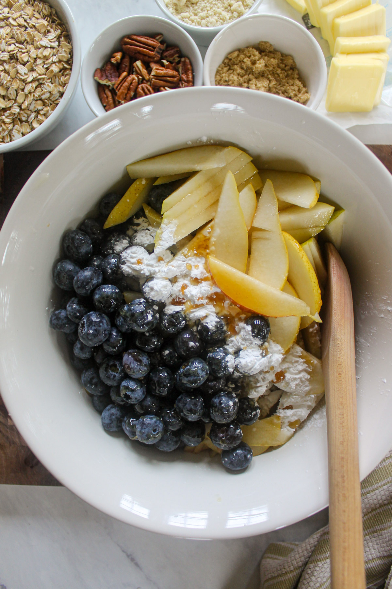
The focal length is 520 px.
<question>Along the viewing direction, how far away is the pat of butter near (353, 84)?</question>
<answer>39.5 centimetres</answer>
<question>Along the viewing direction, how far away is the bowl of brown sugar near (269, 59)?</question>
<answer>40.9 centimetres</answer>
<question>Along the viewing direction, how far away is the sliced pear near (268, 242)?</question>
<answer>31.7 centimetres</answer>
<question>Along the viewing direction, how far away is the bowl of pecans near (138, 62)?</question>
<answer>40.2 centimetres</answer>
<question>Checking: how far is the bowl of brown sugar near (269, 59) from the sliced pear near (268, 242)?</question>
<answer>17.9 centimetres</answer>
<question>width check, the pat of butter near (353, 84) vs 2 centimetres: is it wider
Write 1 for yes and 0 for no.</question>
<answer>1</answer>
